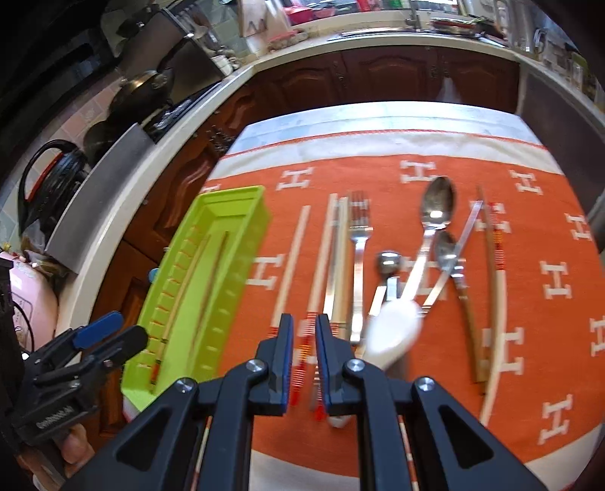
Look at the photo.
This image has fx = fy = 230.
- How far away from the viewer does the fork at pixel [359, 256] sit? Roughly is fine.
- 23 centimetres
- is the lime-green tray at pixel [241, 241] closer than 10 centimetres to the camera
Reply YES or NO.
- NO
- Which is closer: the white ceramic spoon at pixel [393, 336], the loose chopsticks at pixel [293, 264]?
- the white ceramic spoon
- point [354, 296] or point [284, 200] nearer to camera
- point [354, 296]
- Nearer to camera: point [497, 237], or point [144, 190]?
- point [497, 237]
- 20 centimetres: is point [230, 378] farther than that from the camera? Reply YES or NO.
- NO
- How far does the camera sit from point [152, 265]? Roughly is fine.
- 42 centimetres
